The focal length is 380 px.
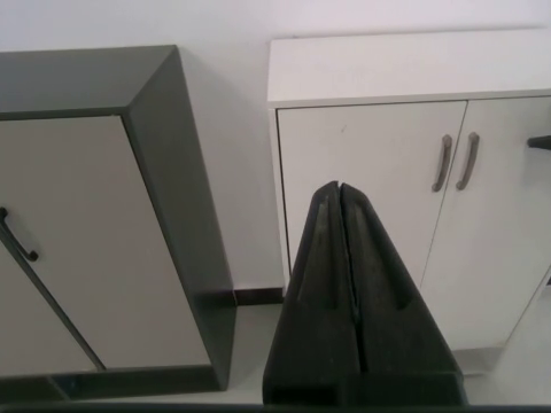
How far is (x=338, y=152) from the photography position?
584 millimetres

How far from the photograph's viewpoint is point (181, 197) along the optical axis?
77.4cm

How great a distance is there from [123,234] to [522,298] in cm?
84.9

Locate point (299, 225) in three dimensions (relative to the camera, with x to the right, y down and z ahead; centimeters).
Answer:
(4.2, 3.4, 67.5)

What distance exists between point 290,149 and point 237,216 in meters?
0.52

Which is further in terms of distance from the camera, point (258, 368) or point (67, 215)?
point (258, 368)

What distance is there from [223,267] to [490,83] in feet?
2.72

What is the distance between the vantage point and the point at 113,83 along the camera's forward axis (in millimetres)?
628

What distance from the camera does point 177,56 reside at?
2.573 ft

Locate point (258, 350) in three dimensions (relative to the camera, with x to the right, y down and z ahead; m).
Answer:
(-0.051, 0.449, 1.191)

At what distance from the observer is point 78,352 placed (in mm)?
950

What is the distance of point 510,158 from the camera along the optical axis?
58.7 cm

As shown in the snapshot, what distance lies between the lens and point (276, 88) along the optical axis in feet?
1.85

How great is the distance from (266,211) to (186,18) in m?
0.51

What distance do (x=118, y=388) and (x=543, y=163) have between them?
46.21 inches

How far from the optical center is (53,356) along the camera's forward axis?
3.158 feet

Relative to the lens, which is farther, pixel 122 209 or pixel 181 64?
pixel 181 64

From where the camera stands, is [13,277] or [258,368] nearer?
[13,277]

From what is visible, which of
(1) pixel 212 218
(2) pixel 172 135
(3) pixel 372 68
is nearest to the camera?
(3) pixel 372 68

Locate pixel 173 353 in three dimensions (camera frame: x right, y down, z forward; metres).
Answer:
(-0.248, 0.363, 0.955)

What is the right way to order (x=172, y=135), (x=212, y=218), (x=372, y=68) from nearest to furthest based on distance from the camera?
(x=372, y=68) < (x=172, y=135) < (x=212, y=218)

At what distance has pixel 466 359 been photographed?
1036 mm

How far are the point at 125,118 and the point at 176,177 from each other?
19.7 cm
